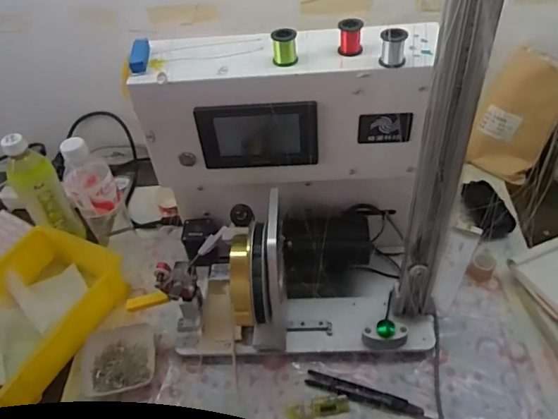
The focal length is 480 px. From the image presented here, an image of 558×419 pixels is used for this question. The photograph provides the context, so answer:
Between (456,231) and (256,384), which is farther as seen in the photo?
(456,231)

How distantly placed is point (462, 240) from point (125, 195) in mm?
593

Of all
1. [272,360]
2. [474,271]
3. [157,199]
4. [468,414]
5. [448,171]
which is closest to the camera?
[448,171]

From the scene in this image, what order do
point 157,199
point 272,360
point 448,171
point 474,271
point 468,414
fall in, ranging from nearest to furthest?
point 448,171, point 468,414, point 272,360, point 474,271, point 157,199

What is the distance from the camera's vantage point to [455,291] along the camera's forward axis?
2.299 feet

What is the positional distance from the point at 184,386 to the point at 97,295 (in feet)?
0.579

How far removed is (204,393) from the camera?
62.4cm

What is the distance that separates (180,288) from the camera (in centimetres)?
58.9

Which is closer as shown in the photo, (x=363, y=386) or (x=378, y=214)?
(x=363, y=386)

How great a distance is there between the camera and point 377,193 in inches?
26.76

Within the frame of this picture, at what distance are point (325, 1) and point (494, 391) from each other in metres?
0.597

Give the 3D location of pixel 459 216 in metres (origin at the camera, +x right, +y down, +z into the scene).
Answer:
(0.295, 0.012, 0.794)

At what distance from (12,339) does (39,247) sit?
0.136 m

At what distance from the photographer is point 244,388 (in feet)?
2.055

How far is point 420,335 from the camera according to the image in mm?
639

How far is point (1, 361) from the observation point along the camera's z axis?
2.160ft

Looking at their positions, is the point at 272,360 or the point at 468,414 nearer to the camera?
the point at 468,414

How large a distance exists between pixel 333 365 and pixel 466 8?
17.71 inches

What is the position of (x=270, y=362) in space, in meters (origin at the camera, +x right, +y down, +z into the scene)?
(-0.011, 0.205, 0.650)

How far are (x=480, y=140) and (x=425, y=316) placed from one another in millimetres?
371

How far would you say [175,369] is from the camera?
0.651m

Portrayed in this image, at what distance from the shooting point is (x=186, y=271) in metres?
0.607

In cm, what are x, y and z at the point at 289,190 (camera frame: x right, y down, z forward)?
(1.5, -2.5, 65.9)
